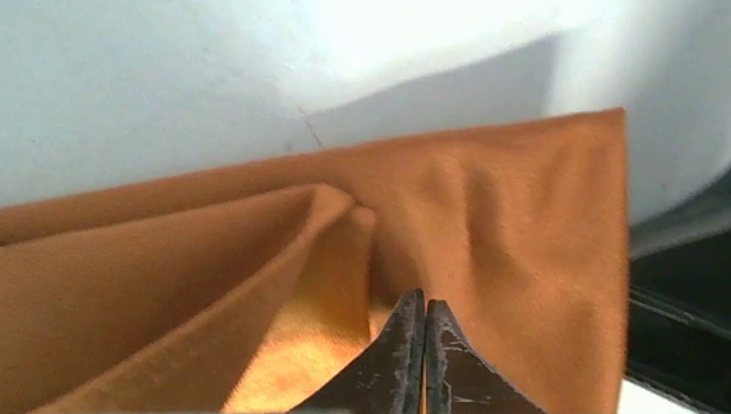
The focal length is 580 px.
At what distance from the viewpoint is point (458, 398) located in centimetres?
8.0

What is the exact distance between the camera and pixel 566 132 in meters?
0.140

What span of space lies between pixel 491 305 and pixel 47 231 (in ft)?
0.334

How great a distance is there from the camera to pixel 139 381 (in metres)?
0.112

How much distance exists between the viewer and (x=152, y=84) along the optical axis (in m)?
0.119

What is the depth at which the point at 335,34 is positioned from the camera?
132mm

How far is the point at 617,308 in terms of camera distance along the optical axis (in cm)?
15.1

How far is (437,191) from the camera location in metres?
0.136

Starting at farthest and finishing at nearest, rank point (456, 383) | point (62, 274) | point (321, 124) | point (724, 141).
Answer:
point (724, 141), point (321, 124), point (62, 274), point (456, 383)

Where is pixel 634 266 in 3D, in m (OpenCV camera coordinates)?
(0.079, 0.017, 0.160)

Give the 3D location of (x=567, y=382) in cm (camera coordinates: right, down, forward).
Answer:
(5.6, 4.8, 15.1)

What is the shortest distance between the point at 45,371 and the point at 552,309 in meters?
0.117

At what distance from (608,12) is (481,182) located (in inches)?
2.77

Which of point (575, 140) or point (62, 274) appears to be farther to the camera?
point (575, 140)

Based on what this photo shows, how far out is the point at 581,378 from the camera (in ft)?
0.495

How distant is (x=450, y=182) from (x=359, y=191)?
0.022 metres

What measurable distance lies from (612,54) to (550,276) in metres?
0.072

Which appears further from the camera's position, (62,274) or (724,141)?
(724,141)

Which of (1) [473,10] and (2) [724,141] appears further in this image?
(2) [724,141]

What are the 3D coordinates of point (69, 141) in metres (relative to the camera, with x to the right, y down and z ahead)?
(-0.055, -0.012, 0.116)

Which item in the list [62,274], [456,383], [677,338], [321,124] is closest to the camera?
[456,383]

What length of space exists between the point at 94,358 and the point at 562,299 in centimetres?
11.1

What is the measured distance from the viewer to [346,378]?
9.1 cm
